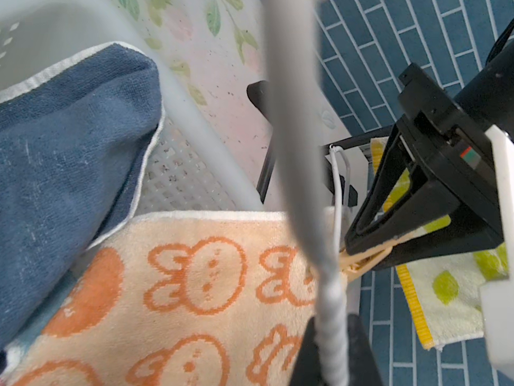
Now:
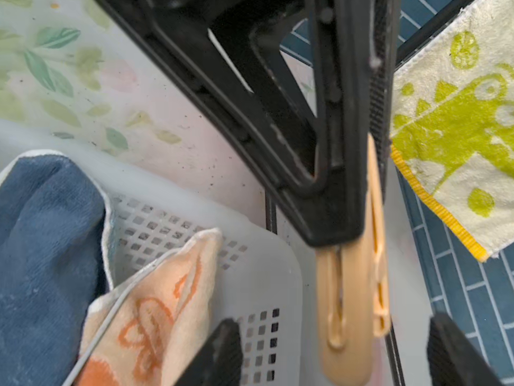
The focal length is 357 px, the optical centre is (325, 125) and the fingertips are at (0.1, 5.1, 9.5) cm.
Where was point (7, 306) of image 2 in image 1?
[57, 164]
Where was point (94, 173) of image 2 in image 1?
[163, 89]
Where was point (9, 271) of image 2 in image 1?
[68, 135]
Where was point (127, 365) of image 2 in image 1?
[140, 281]
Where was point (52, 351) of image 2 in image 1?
[74, 226]
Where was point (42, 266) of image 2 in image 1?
[100, 144]
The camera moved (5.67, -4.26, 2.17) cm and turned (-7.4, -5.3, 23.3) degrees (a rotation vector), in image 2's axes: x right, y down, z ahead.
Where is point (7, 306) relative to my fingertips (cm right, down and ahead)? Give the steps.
Same point in image 1: (57, 164)
Lens distortion: small
With the camera's turn undone = (57, 164) rotated by (7.4, 5.3, -23.3) degrees = (135, 206)
Disparity in x = 135 − 7 = 128 px
Pixels from centre = 135 − 325 = -190 px
Depth = (focal length × move right − pixels from centre × move ahead) ÷ disparity = (357 × 5.67 − (-190) × 2.17) ÷ 128 = (2024.19 − (-412.3)) ÷ 128 = 2436.49 ÷ 128 = 19.0 cm
Right of the camera ≈ -17.1 cm
Down from the camera ≈ 9.0 cm
From the fingertips = (right, down, depth) − fingertips = (-17.1, 9.0, 19.0) − (0.1, 5.1, 9.5) = (-17.2, 3.9, 9.5) cm
Would closing now pinch that exact spot? no
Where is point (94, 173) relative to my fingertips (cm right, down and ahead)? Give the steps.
Same point in image 1: (163, 89)
Lens distortion: small
With the camera's turn undone = (163, 89) rotated by (7.4, 5.3, -23.3) degrees = (189, 104)
Disparity in x = 189 − 94 = 95 px
Pixels from centre = 189 − 325 = -136 px
Depth = (focal length × move right − pixels from centre × move ahead) ÷ disparity = (357 × 5.67 − (-136) × 2.17) ÷ 95 = (2024.19 − (-295.12)) ÷ 95 = 2319.31 ÷ 95 = 24.4 cm
Right of the camera ≈ -15.9 cm
Down from the camera ≈ 3.1 cm
From the fingertips = (right, down, depth) − fingertips = (-15.9, 3.1, 24.4) − (0.1, 5.1, 9.5) = (-16.0, -2.0, 14.9) cm
Would closing now pinch that exact spot? no
